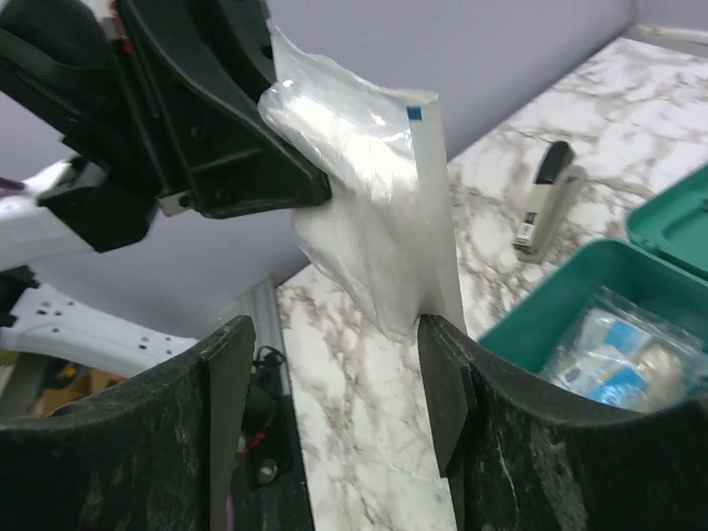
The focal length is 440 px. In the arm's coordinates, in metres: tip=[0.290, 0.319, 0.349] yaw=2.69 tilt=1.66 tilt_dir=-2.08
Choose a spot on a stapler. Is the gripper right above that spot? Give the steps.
Stapler: at (544, 199)
Going straight down, the gripper lands: below the image
Offset right in the image ≈ 0.105 m
Offset up in the image ≈ 0.321 m
Image right, in the arm's axes = (cos(yaw), sin(yaw)) = (cos(2.69), sin(2.69)) = (-0.900, 0.436)
Image up, in the arm's axes = (-sin(yaw), cos(yaw)) = (-0.436, -0.900)
Move = offset right × image right + offset up × image up = 0.105 × (-0.900, 0.436) + 0.321 × (-0.436, -0.900) = (-0.234, -0.243) m
Target = tip + move = (0.290, 0.319) + (-0.234, -0.243) = (0.056, 0.076) m
Length of the move = √((-0.234)² + (-0.243)²) = 0.337 m
Lined up (within 0.02 m)? 0.337 ≥ 0.02, so no
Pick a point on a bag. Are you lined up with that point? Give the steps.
Bag: at (370, 211)
Going straight down, the gripper lands: below the image
Offset right in the image ≈ 0.030 m
Offset up in the image ≈ 0.012 m
Image right, in the arm's axes = (cos(yaw), sin(yaw)) = (cos(2.69), sin(2.69)) = (-0.900, 0.436)
Image up, in the arm's axes = (-sin(yaw), cos(yaw)) = (-0.436, -0.900)
Move = offset right × image right + offset up × image up = 0.030 × (-0.900, 0.436) + 0.012 × (-0.436, -0.900) = (-0.032, 0.002) m
Target = tip + move = (0.290, 0.319) + (-0.032, 0.002) = (0.258, 0.321) m
Length of the move = √((-0.032)² + 0.002²) = 0.032 m
Lined up (within 0.02 m)? 0.032 ≥ 0.02, so no
